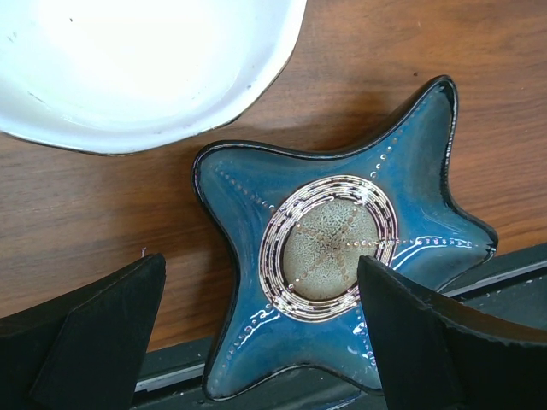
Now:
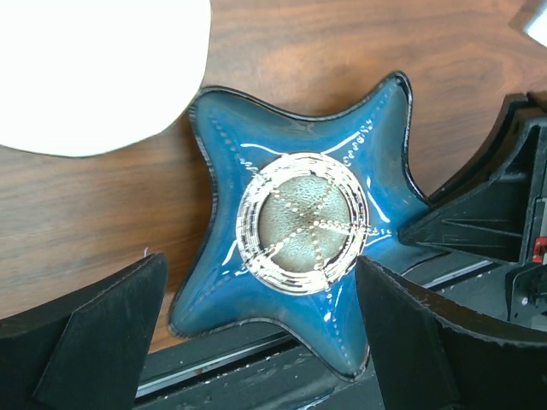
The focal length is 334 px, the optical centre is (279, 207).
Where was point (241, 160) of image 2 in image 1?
moved
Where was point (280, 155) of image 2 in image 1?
moved
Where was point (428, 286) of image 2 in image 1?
[472, 289]
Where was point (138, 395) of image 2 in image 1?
[151, 389]
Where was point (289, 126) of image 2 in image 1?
moved
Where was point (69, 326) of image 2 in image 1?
on the gripper
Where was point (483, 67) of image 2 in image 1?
out of view
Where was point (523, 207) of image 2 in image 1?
out of view
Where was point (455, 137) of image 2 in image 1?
[528, 122]
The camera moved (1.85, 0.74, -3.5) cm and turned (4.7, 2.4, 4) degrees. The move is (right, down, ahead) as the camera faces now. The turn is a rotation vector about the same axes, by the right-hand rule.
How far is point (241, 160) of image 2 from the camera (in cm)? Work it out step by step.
Match in image 1: it moved, so can't triangulate
Estimated depth ≈ 20.5 cm
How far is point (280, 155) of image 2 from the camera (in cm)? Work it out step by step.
Match in image 1: it moved, so can't triangulate
Estimated depth ≈ 21.5 cm
